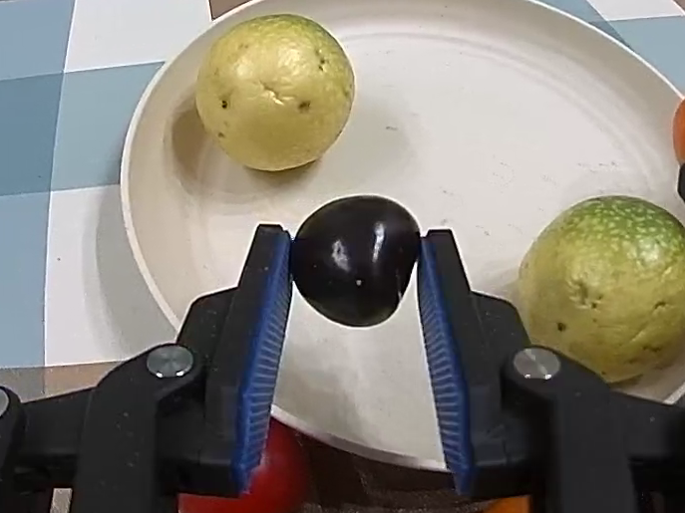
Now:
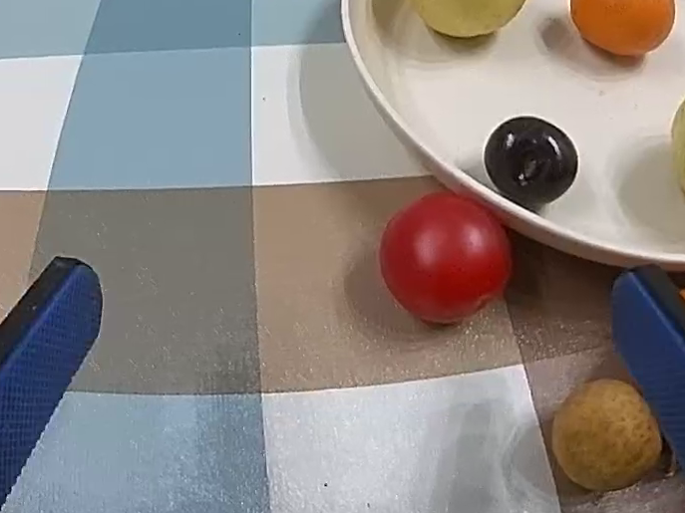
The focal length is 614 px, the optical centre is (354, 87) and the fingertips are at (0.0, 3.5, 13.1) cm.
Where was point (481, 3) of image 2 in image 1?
[284, 140]
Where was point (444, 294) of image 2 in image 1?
out of view
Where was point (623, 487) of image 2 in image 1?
out of view
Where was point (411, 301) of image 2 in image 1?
out of view
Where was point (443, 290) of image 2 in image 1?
out of view
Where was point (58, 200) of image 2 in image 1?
out of view
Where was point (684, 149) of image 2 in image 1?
[527, 314]
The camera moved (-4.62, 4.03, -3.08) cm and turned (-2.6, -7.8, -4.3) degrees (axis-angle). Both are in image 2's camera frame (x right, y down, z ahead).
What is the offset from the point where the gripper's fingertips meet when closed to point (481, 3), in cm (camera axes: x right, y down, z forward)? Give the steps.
Same point in image 1: (284, 140)
Lens distortion: small
Without the rotation = (284, 140) rotated by (2.6, 7.8, 4.3) degrees = (365, 110)
Shift in x = 365 - 481 = -116 px
Pixels from centre = 365 - 354 = 11 px
Depth = (focal length · move right - pixels from centre · move ahead) / shift = (614 · (-4.62) - 11 · (-3.08)) / (-116) = (-2836.68 - (-33.88)) / (-116) = -2802.8 / (-116) = 24.2 cm
Right of the camera = (x - centre x) · depth / focal length = (481 - 354) · 24.2 / 614 = 5.0 cm
Down from the camera = (y - centre y) · depth / focal length = (3 - 87) · 24.2 / 614 = -3.3 cm
From the fingertips = (right, down, depth) - fingertips = (5.0, -3.3, 24.2) - (0.0, 3.5, 13.1) = (5.0, -6.8, 11.1) cm
Would the fingertips close on that exact spot? no
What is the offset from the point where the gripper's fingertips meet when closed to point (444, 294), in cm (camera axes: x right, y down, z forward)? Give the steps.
Same point in image 1: out of view, so can't triangulate
Estimated depth ≈ 15.3 cm
Right of the camera ≈ 2.4 cm
Down from the camera ≈ 5.4 cm
From the fingertips = (right, down, depth) - fingertips = (2.4, 5.4, 15.3) - (0.0, 3.5, 13.1) = (2.4, 1.9, 2.2) cm
Would the fingertips close on that exact spot? no
